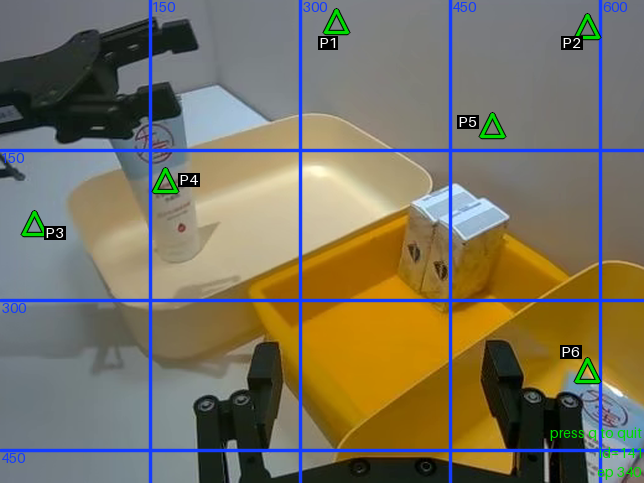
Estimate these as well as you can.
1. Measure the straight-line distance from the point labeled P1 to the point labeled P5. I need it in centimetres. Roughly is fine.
Best guess: 25 cm.
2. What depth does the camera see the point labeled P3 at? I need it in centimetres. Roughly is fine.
Close to 61 cm.
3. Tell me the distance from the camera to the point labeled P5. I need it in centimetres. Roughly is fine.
Roughly 45 cm.
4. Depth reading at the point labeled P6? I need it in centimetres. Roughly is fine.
Looks like 42 cm.
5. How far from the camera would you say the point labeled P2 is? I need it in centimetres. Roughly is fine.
Looks like 34 cm.
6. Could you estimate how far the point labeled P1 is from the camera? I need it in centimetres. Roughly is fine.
It's about 59 cm away.
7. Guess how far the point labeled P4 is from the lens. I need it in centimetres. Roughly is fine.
Looks like 49 cm.
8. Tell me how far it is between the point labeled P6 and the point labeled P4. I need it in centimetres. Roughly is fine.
Straight line: 44 cm.
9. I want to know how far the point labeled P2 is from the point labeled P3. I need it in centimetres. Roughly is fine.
Roughly 62 cm in a straight line.
